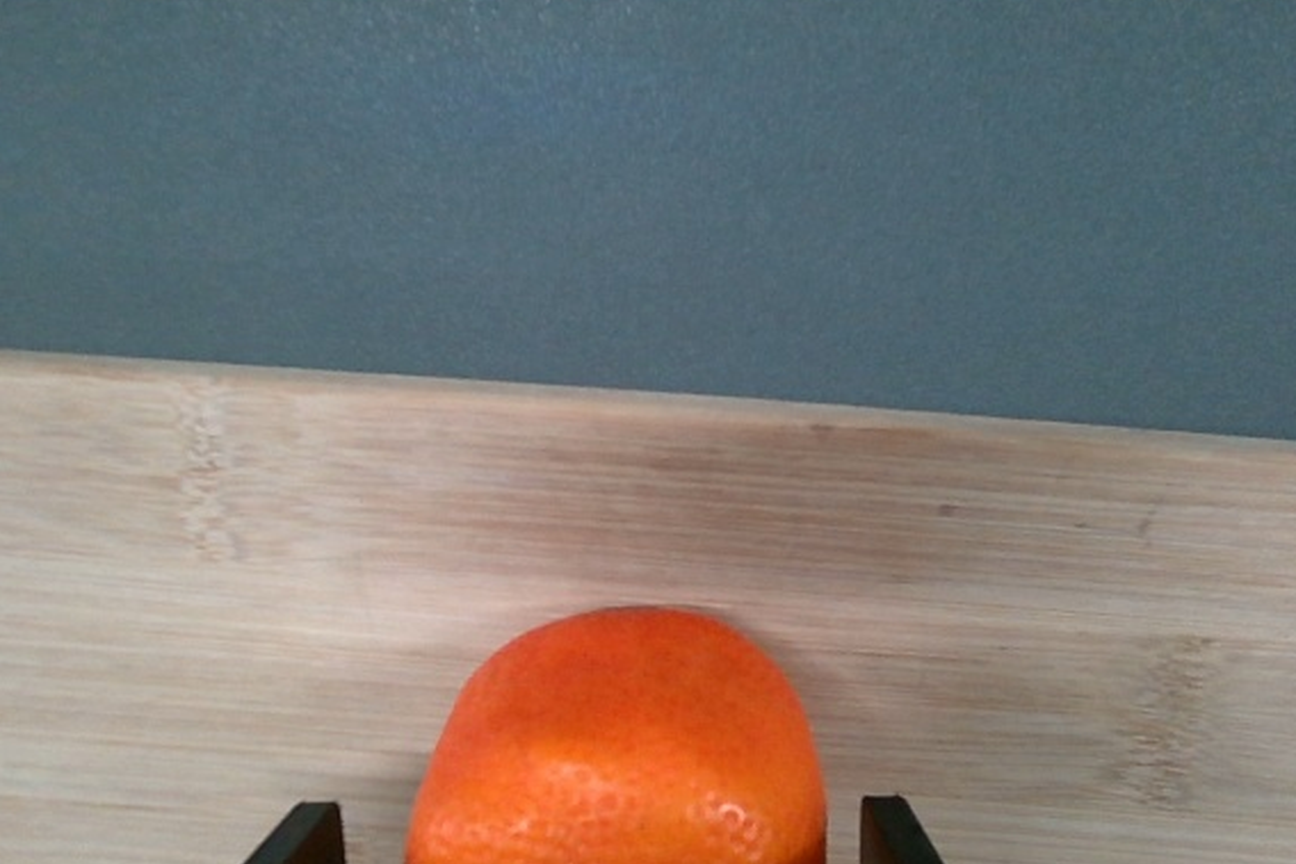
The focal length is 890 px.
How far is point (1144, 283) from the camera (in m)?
0.16
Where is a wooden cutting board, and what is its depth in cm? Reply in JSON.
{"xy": [222, 587], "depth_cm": 16.8}
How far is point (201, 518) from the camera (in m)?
0.16
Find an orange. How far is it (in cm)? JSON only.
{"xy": [617, 837], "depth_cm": 11.9}
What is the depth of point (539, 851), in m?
0.12
